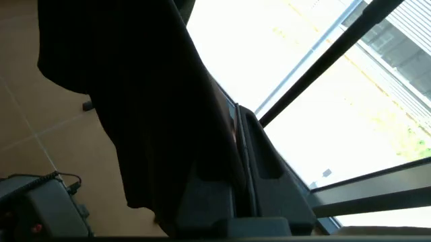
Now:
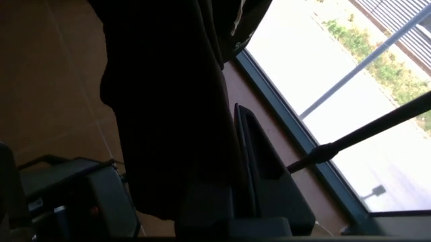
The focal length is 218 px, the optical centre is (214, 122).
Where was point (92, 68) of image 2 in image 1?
[25, 77]
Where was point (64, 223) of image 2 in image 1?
out of view
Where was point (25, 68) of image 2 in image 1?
out of view
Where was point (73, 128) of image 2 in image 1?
[5, 144]
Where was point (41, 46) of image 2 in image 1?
out of view
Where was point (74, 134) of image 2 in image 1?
[8, 151]
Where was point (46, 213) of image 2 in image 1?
out of view
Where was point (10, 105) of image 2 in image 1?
out of view
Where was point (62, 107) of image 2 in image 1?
out of view
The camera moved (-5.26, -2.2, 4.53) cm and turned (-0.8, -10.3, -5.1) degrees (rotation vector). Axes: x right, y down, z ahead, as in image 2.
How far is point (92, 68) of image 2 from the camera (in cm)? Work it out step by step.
Match in image 1: (25, 77)
Lens distortion: small
Without the rotation = (25, 77) rotated by (0.8, 10.3, 5.1) degrees = (89, 66)
Parallax in x = 89 − 92 = -3 px, too small to triangulate
Estimated depth ≈ 121.8 cm
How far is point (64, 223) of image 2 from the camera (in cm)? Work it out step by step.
Match in image 1: out of view, so can't triangulate
Estimated depth ≈ 77.8 cm
